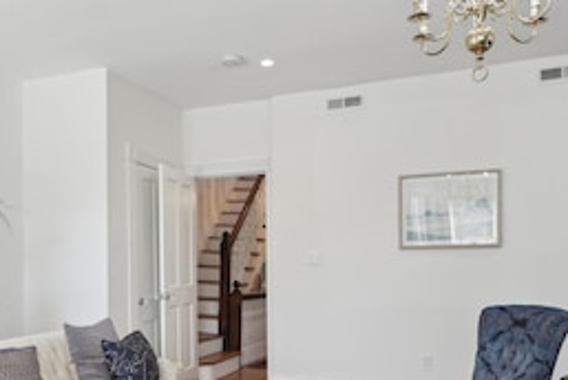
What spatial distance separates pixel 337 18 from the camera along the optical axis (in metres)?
3.94

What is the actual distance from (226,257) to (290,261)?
1.92 meters

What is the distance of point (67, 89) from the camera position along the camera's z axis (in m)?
4.72

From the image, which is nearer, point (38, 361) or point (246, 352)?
point (38, 361)

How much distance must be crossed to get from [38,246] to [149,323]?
1168 millimetres

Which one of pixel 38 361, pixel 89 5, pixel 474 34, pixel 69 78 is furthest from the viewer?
pixel 69 78

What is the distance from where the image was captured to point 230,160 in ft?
18.9

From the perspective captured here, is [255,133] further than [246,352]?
No

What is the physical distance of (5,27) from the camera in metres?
3.78

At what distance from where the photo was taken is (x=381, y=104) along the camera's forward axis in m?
5.26

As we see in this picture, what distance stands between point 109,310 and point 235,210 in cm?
373

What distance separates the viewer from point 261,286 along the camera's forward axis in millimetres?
7849

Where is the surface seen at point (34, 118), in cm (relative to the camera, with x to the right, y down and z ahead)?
(-215, -60, 479)

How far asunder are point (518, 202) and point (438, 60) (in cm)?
127

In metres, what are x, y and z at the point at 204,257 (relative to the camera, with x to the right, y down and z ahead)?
(-1.08, 0.90, 7.44)

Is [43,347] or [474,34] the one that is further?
[43,347]

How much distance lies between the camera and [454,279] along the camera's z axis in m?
4.91

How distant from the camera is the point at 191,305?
215 inches

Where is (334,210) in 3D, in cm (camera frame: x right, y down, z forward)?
(41, 21, 527)

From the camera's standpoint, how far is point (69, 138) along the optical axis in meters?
4.66

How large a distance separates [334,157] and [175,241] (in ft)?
5.31

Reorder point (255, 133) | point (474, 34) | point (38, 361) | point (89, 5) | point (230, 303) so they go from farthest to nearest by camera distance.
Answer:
point (230, 303), point (255, 133), point (89, 5), point (38, 361), point (474, 34)

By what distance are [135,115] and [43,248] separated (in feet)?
4.58
